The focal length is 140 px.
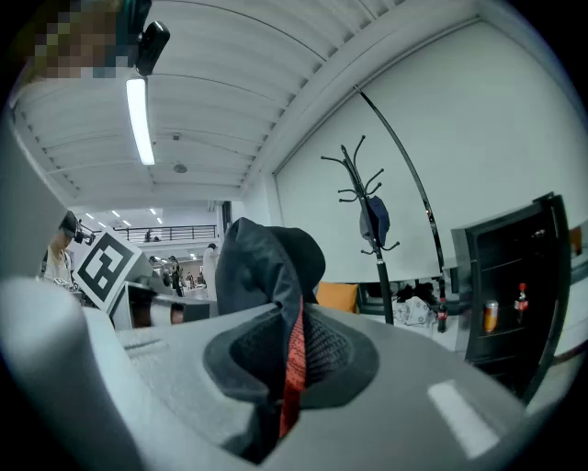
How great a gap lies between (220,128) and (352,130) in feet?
5.432

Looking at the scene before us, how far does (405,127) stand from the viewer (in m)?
0.728

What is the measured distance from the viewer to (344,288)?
3.408 feet

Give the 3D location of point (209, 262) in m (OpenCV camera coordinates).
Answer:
(-1.884, 0.613, 2.734)

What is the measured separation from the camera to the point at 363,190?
0.722 metres

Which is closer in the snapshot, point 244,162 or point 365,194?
point 365,194

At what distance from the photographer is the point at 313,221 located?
159.2cm

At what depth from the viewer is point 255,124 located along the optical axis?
5.222ft

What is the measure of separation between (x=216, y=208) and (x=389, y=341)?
8480 mm

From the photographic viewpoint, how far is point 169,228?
231.80 inches

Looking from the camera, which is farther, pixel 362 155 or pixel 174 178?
pixel 174 178

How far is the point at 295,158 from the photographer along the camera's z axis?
5.961 feet

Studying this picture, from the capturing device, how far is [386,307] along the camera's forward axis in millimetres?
627

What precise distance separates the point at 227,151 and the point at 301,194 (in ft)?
4.777

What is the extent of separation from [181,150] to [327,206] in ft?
7.437

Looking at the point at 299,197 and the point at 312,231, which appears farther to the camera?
the point at 299,197

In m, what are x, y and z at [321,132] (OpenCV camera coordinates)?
(0.309, -1.204, 1.416)

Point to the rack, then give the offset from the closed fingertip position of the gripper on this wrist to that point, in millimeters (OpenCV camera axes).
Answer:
(382,273), offset (475, 155, 550)
